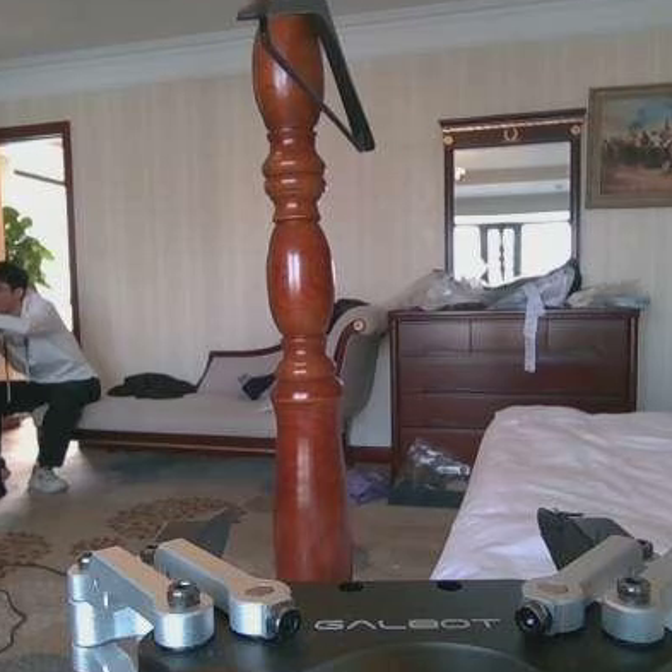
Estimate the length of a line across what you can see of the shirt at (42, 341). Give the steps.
Actual size ~ 32.6 cm
Edge pixels: (10, 363), (64, 327)
Size in the image = sqrt((64 - 10)**2 + (363 - 327)**2) = 65 px
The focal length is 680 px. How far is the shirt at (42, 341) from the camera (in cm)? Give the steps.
Distance = focal length * actual size / size in the image = 680 * 32.6 / 65 = 341.0 cm
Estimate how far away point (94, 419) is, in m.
3.565
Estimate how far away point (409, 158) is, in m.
3.752
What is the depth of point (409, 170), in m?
3.758
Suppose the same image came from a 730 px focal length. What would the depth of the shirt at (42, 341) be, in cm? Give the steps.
Distance = focal length * actual size / size in the image = 730 * 32.6 / 65 = 366.1 cm
